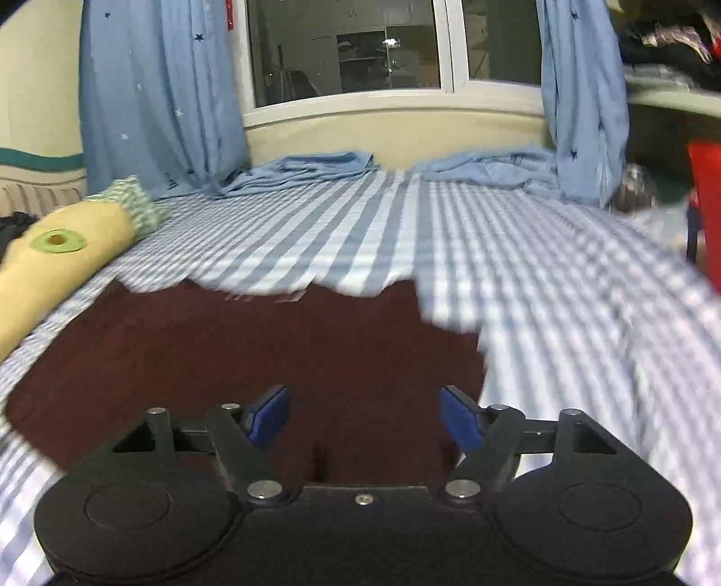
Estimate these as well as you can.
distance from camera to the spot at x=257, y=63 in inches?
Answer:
42.6 inches.
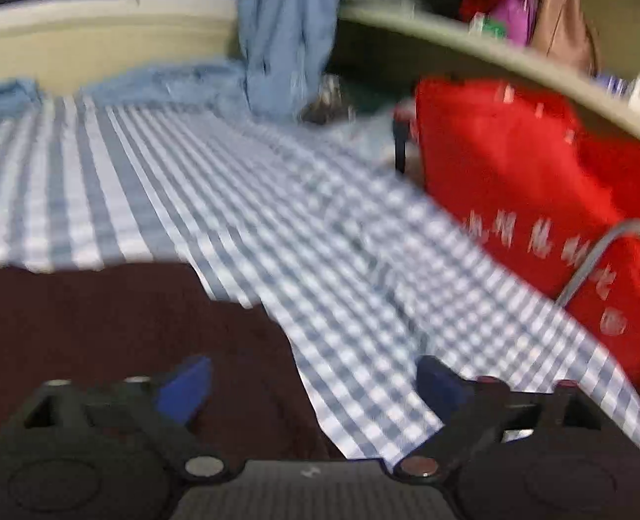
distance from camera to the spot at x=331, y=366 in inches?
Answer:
13.3 inches.
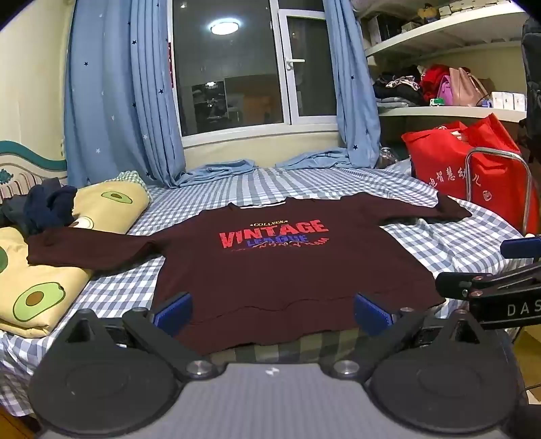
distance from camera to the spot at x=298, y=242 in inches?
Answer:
22.8 inches.
